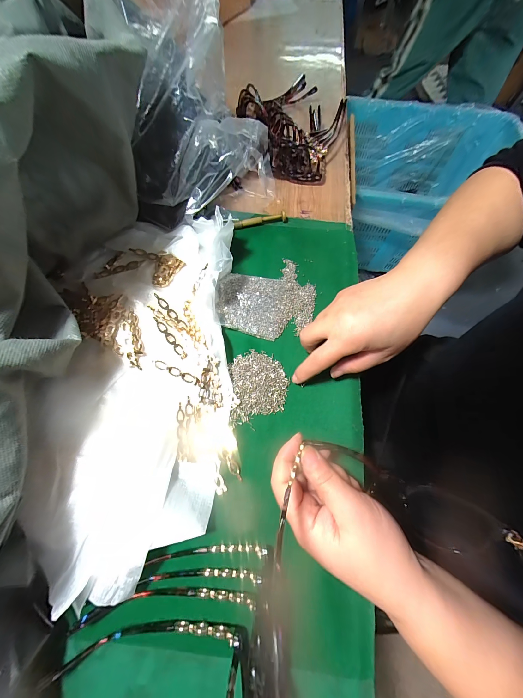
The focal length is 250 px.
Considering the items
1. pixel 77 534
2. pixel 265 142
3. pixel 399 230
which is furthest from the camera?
pixel 399 230

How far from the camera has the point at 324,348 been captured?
0.23 meters

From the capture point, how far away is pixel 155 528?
21.0 cm

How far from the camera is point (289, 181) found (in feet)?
1.33

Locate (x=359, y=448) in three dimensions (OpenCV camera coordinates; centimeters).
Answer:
(9.8, 10.0, 24.9)

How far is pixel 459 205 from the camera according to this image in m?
0.25

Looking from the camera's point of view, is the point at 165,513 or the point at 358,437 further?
the point at 358,437

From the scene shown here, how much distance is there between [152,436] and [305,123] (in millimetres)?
641

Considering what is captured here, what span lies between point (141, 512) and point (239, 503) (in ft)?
0.28

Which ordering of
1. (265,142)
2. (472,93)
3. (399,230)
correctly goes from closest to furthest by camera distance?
(265,142) → (399,230) → (472,93)

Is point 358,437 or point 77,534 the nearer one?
point 77,534

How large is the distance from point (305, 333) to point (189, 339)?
129 mm

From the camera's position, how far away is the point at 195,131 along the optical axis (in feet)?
0.90

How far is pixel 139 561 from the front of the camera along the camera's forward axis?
0.20 meters

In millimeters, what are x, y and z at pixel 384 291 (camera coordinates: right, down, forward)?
(108, -51, 219)

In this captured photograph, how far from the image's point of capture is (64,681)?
7.52 inches

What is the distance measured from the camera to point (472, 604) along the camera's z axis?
0.559 ft

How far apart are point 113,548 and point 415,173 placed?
1.40m

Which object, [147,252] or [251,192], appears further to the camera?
[251,192]

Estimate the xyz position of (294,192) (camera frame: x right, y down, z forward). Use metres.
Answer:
(0.053, -0.251, 0.400)

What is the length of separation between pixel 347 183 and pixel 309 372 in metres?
0.35

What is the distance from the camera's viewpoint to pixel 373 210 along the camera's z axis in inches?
27.59

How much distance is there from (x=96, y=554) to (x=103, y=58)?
0.37 metres
